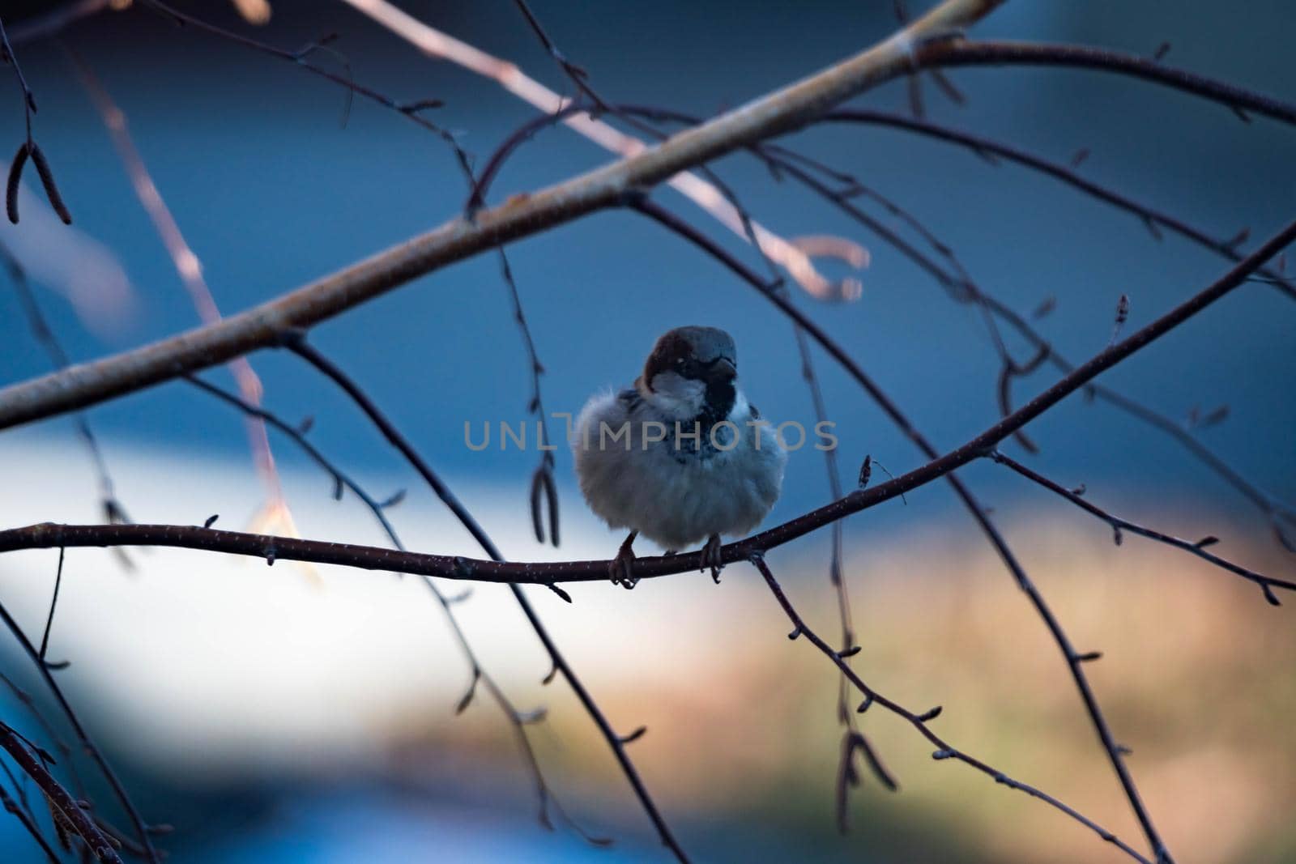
Measured from the camera, the farther of the spot at <199, 349> and the spot at <106, 285> is the spot at <106, 285>.
Measured from the camera, the farther of the spot at <642, 468> and the thin twig at <432, 585> is the spot at <642, 468>.
The spot at <691, 375> sits 33.2 inches from the camera.
Straight-line distance, the thin twig at <432, 585> to the spot at <691, 375>: 7.0 inches.
